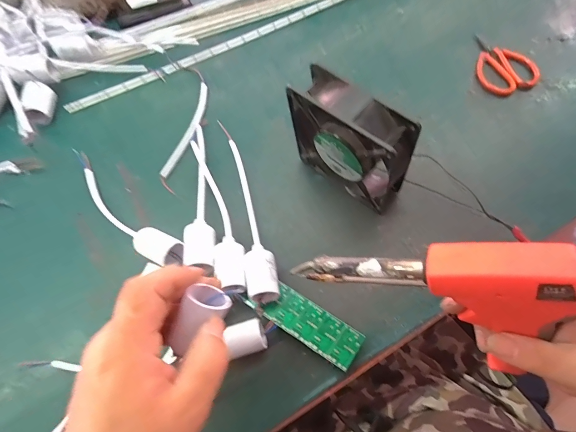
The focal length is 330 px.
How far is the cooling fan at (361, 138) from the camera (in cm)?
33.9
